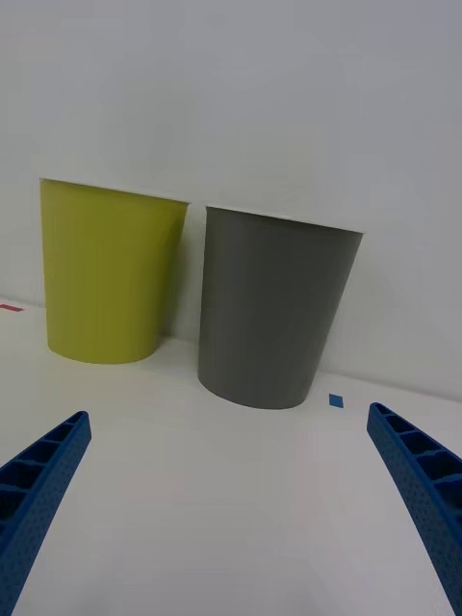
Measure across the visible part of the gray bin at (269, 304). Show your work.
Actual size ≈ 16.0 cm
Edge pixels: (202, 301), (330, 324)
Apparent size = √((330 - 202)² + (324 - 301)²) = 130 px
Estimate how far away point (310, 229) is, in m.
0.388
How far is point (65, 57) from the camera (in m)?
0.569
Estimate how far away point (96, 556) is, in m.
0.240
